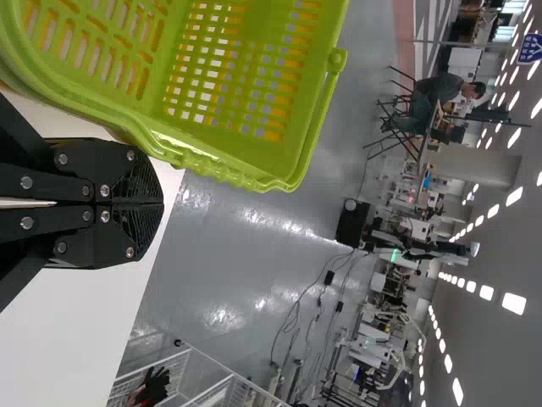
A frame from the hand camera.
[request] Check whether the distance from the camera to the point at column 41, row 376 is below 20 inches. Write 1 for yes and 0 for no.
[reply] 1
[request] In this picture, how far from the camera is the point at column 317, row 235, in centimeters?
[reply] 362.7 centimeters
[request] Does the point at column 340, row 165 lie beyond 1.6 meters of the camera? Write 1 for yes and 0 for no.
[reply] 1
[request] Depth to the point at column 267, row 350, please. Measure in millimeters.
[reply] 3203 millimeters
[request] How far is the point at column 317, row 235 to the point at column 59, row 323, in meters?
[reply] 3.331 meters
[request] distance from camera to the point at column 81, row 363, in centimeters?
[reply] 42.1 centimeters
